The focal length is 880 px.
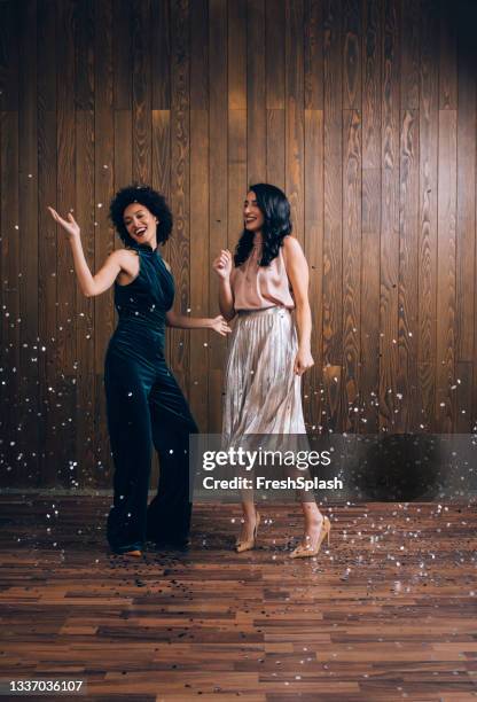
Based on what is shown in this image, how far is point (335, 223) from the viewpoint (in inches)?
170

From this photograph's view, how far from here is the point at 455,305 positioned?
4348mm

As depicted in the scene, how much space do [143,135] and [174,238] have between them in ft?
1.70

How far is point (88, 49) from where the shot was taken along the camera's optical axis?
14.1 ft

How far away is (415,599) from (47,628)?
1157mm

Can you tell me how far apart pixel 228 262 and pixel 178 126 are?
128 cm

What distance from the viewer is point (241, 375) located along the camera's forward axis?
3.40m

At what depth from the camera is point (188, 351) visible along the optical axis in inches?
171

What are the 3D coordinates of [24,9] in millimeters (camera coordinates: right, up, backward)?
(-1047, 1670, -4301)

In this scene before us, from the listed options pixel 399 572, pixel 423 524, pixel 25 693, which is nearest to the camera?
pixel 25 693

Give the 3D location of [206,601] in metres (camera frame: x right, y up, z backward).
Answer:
(-0.10, -0.80, -2.80)

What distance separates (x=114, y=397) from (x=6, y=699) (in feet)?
4.69

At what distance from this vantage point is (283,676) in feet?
7.36

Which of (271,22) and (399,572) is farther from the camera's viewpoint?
(271,22)

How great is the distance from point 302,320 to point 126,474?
885mm

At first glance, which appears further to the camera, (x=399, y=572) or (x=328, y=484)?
(x=328, y=484)

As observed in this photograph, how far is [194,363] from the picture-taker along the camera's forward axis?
14.3 ft

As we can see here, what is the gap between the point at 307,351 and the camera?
10.8 feet

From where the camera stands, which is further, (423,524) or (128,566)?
(423,524)

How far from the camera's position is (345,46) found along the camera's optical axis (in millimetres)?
4281

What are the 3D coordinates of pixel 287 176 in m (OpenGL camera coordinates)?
(0.24, 0.85, -4.29)

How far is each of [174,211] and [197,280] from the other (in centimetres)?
35

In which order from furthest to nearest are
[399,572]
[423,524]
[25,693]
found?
[423,524], [399,572], [25,693]
